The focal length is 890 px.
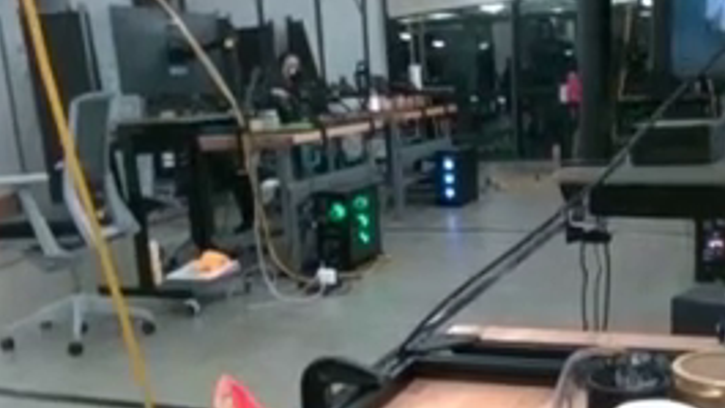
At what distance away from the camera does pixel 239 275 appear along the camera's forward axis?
4359 mm

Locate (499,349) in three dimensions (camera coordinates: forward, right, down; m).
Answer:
(0.845, 0.134, 0.141)

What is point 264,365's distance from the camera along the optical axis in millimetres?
3278

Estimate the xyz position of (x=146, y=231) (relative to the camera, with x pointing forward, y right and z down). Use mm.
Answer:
(3988, -926, 132)

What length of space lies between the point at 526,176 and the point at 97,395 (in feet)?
10.77

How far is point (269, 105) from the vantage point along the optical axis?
4.74m

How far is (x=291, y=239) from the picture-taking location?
14.661 ft

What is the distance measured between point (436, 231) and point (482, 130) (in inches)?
32.94

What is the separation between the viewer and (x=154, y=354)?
138.84 inches

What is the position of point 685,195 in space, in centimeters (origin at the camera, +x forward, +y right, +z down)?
(108.7, 40.6, -1.1)

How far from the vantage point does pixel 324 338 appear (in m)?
3.52

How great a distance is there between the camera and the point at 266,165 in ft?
15.03

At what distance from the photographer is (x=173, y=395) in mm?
3041

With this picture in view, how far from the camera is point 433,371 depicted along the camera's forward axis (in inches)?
32.01
